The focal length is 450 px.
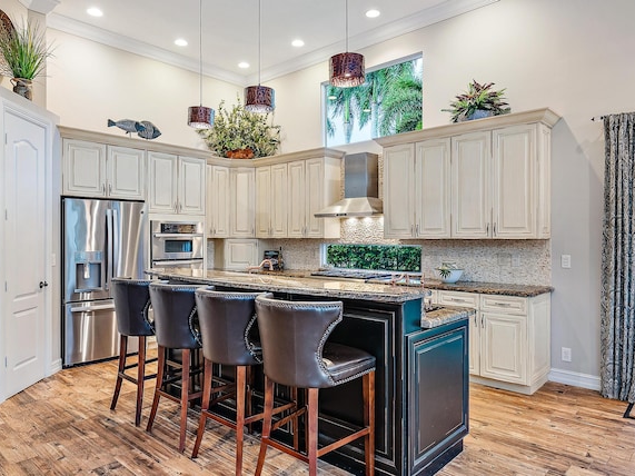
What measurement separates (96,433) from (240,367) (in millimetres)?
1475

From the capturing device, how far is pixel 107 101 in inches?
227

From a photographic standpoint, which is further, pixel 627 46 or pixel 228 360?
pixel 627 46

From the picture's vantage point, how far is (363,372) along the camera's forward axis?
2377 millimetres

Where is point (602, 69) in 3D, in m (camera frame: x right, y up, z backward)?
(2.59, 1.53, -4.11)

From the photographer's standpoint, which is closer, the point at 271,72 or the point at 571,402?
the point at 571,402

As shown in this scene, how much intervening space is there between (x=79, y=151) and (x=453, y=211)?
4.09 meters

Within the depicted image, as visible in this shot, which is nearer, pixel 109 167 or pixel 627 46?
pixel 627 46

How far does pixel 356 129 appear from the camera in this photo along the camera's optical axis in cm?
609

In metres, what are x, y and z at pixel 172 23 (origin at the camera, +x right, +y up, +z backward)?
(-1.77, 2.62, -5.47)

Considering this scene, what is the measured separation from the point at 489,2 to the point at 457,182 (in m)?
1.98

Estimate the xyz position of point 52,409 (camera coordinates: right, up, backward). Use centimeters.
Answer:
(-217, -141, -366)

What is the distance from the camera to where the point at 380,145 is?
17.2ft

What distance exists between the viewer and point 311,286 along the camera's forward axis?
275 centimetres

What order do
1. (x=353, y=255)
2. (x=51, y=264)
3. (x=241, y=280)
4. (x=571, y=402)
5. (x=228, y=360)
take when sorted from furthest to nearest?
1. (x=353, y=255)
2. (x=51, y=264)
3. (x=571, y=402)
4. (x=241, y=280)
5. (x=228, y=360)

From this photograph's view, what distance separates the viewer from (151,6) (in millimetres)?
5023

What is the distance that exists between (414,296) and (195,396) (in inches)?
69.1

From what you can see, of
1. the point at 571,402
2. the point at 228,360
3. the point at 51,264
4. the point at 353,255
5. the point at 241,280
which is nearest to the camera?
the point at 228,360

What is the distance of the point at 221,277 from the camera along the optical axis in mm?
3306

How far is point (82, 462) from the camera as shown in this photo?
280cm

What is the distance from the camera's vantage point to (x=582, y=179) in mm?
4209

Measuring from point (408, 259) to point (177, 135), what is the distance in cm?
376

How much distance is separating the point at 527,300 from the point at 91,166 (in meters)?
4.71
